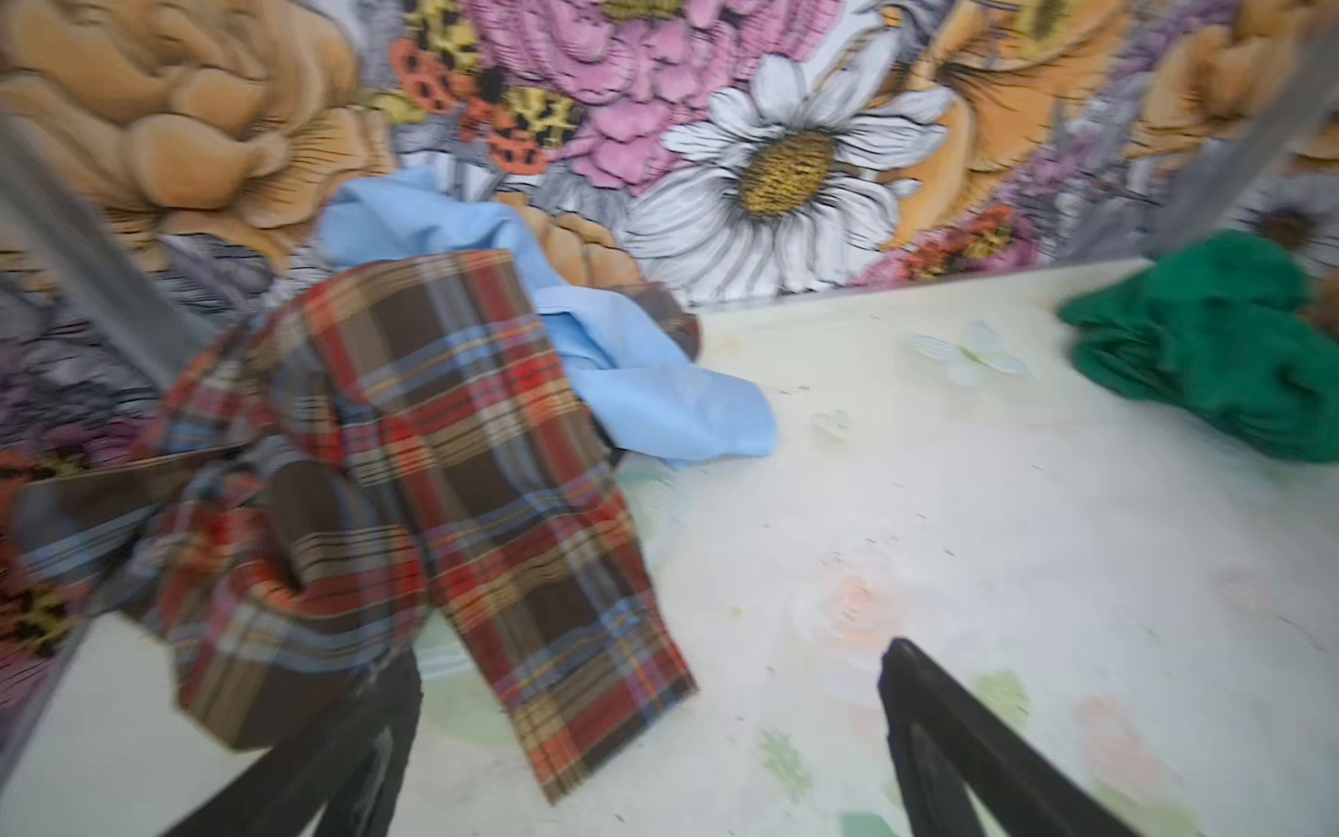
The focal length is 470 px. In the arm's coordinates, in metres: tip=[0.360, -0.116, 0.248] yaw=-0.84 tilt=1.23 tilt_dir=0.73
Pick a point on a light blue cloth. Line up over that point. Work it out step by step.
Light blue cloth: pixel (676, 411)
Going straight down, the gripper lands at: (654, 814)
Error right in the picture: about 0.019 m
Error up in the picture: about 0.219 m
Picture right, in the arm's axes = (cos(yaw), sin(yaw)) = (cos(-0.84), sin(-0.84)) = (0.667, -0.745)
Picture up, in the arm's axes = (-sin(yaw), cos(yaw)) = (0.745, 0.667)
Move = error right * picture right + error up * picture up = 0.019 * (0.667, -0.745) + 0.219 * (0.745, 0.667) = (0.176, 0.132) m
Target = tip + move = (0.360, -0.116) + (0.176, 0.132) = (0.536, 0.016) m
Distance to move = sqrt(0.176^2 + 0.132^2) = 0.220 m
Lined up to begin with (within 0.02 m)? 0.220 >= 0.02, so no
